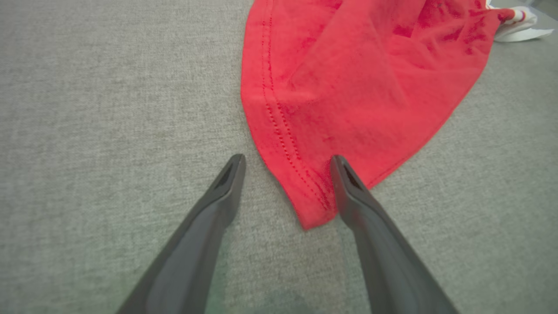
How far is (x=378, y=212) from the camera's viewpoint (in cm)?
7.4

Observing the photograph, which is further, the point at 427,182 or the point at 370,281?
the point at 427,182

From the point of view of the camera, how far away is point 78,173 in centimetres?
8.9

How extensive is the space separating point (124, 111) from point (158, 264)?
3.27 inches

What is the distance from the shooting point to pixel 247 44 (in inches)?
5.50

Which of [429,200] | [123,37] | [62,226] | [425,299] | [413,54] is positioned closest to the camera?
[425,299]

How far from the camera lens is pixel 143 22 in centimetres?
14.4

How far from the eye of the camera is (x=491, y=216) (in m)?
0.109

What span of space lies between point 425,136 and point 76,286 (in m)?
0.177

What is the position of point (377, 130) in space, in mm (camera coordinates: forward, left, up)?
(114, -53, 11)

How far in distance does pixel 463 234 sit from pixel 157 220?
0.470 ft

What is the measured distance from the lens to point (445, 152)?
0.122 metres

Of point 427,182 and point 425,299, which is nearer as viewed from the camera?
point 425,299

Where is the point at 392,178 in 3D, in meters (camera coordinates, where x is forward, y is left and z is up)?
(0.110, -0.059, -0.014)

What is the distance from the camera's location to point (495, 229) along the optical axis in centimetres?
10.7

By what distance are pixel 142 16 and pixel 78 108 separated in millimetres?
88

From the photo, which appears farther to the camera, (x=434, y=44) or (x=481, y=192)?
(x=434, y=44)

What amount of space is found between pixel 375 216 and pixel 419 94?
0.104 metres

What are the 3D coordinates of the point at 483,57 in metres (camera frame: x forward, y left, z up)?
(0.162, -0.163, 0.074)

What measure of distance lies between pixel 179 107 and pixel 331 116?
80 millimetres

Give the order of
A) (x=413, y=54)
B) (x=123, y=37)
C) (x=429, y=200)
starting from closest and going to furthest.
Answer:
(x=429, y=200)
(x=123, y=37)
(x=413, y=54)

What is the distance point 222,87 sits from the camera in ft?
0.400

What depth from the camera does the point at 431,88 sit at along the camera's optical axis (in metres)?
0.139
